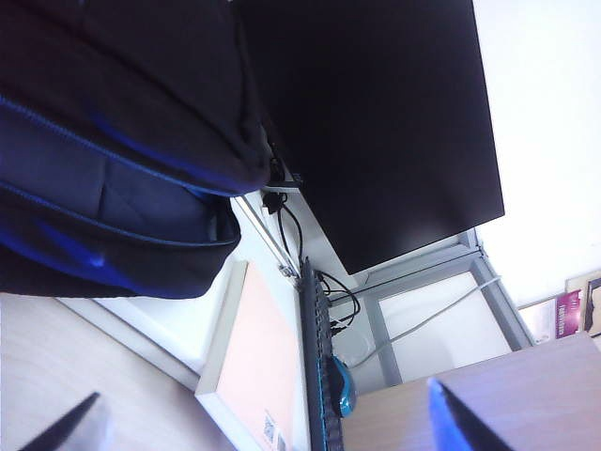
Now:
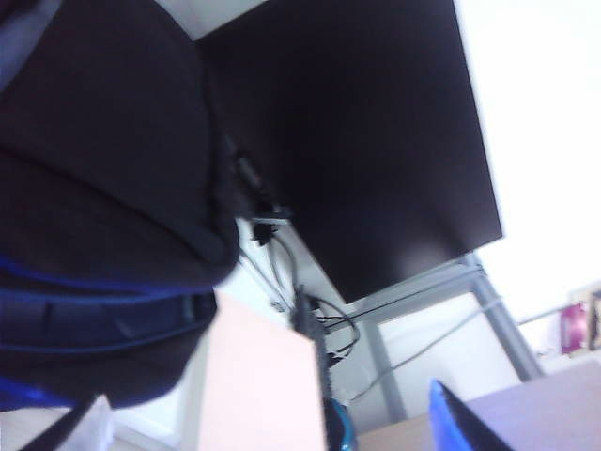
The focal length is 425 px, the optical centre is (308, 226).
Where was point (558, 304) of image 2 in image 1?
[554, 291]
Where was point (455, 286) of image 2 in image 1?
[455, 265]
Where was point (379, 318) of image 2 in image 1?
[380, 294]
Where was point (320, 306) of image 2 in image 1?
[324, 279]
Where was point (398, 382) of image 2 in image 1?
[396, 353]
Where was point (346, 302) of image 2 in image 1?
[349, 273]
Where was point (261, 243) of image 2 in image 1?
[272, 211]
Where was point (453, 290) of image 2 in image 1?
[452, 269]
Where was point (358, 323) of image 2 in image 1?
[359, 299]
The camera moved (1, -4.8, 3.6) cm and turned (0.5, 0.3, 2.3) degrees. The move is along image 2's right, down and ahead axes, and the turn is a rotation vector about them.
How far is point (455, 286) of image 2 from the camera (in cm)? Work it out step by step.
In image 1: (455, 265)
Lens distortion: small
Without the rotation = (455, 265) rotated by (-0.5, -0.3, -2.3) degrees = (454, 263)
Shift in y = 263 - 286 = -23 px
Pixels from centre = 263 - 226 = 37 px
Depth = (focal length * move down - pixels from centre * move ahead) / shift = (425 * (-4.8) - 37 * 3.6) / (-23) = (-2040 - 133.2) / (-23) = -2173.2 / (-23) = 94.5 cm
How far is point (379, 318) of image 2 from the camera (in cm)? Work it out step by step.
In image 1: (380, 294)
Lens distortion: small
Without the rotation = (380, 294) rotated by (-0.5, -0.3, -2.3) degrees = (381, 295)
Shift in y = 295 - 318 = -23 px
Pixels from centre = 295 - 226 = 69 px
Depth = (focal length * move down - pixels from centre * move ahead) / shift = (425 * (-4.8) - 69 * 3.6) / (-23) = (-2040 - 248.4) / (-23) = -2288.4 / (-23) = 99.5 cm
